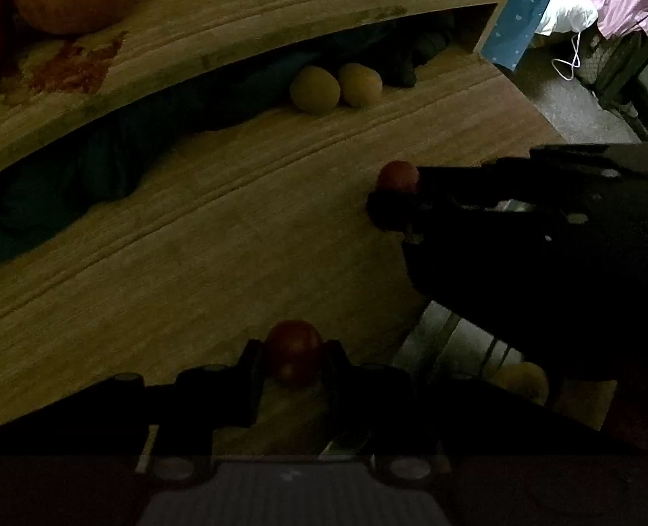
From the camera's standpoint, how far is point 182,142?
0.20 metres

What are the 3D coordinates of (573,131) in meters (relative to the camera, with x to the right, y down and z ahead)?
(1.050, -0.534, 1.382)

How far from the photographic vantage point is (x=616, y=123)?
1507mm

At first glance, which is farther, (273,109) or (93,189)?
(273,109)

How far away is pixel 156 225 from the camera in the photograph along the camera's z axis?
18.1cm

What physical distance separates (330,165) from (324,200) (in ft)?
0.07

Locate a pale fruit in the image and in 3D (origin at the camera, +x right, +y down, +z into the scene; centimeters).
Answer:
(520,379), at (8.9, 5.2, 16.0)

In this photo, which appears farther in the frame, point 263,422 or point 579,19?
point 579,19

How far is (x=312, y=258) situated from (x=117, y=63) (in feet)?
0.41

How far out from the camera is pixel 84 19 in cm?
12.3

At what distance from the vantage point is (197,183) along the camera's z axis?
0.632ft

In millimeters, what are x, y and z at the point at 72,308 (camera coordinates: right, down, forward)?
(-114, 21, 158)

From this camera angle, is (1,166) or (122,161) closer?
(1,166)

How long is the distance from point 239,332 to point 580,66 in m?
2.03

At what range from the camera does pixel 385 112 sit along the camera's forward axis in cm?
23.2

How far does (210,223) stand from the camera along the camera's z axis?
0.611 feet

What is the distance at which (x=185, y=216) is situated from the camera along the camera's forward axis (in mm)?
185
